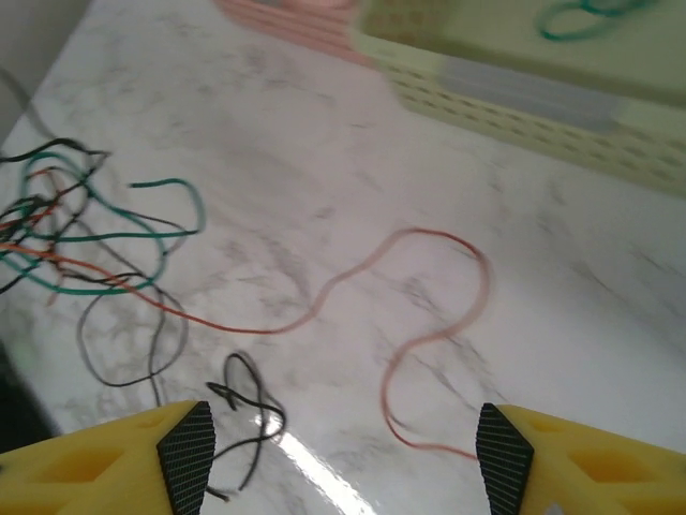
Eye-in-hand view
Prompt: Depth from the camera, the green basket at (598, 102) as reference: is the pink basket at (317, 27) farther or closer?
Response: Farther.

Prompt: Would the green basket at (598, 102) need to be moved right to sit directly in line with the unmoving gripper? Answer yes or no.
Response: No.

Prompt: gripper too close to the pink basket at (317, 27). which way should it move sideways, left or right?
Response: Right.

